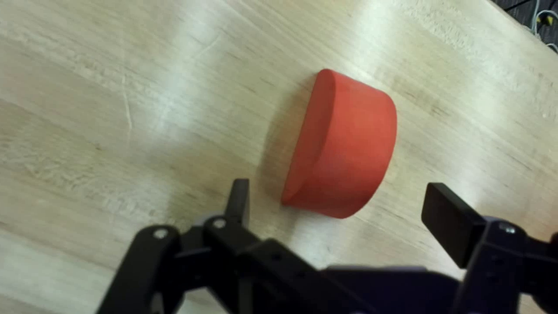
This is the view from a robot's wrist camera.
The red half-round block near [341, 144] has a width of 2.1 inches.
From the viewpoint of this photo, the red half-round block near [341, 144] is 5.9 inches away.
